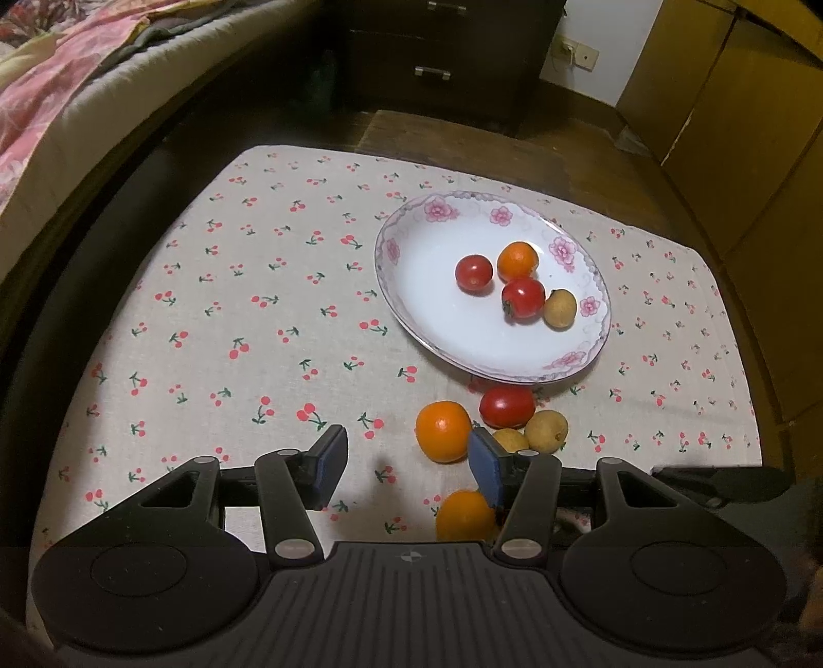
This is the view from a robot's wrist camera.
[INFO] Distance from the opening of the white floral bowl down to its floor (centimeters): 3 cm
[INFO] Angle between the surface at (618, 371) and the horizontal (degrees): 0 deg
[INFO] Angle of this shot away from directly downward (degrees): 34 deg
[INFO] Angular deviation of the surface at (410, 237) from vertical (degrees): 51 deg
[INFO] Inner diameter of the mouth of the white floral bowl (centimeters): 18 cm
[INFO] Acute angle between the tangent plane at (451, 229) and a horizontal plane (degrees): 23 deg
